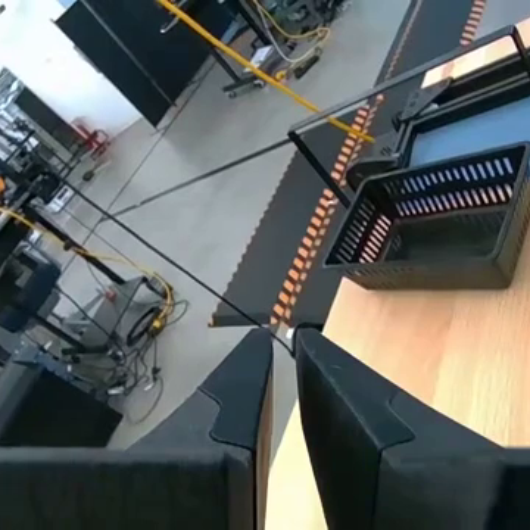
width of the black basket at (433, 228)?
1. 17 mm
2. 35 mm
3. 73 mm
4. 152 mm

4.

